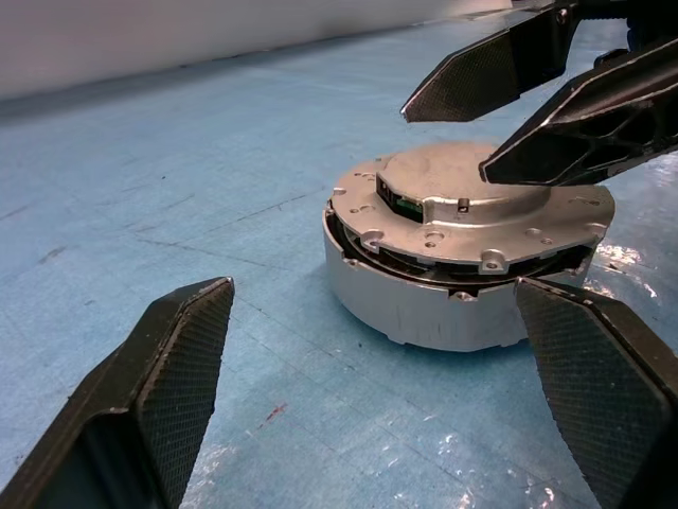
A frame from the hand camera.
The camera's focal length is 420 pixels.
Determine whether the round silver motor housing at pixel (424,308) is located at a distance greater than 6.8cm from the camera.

yes

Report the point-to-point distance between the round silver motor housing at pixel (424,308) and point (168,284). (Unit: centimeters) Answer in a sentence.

Between the round silver motor housing at pixel (424,308) and point (168,284), the distance is 11.1cm.

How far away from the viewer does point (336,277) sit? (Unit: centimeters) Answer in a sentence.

The camera depth at point (336,277) is 14.4cm.

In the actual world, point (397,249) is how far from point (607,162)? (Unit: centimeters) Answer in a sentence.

From point (397,249) to point (607,162) it is 6.0cm.

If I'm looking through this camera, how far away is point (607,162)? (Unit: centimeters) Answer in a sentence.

Seen from the camera, point (607,162) lies at a depth of 10.9cm.

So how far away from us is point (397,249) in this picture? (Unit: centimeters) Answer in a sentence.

Point (397,249) sits 12.2cm from the camera.

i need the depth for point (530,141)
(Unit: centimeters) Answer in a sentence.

Point (530,141) lies at roughly 10.8cm from the camera.

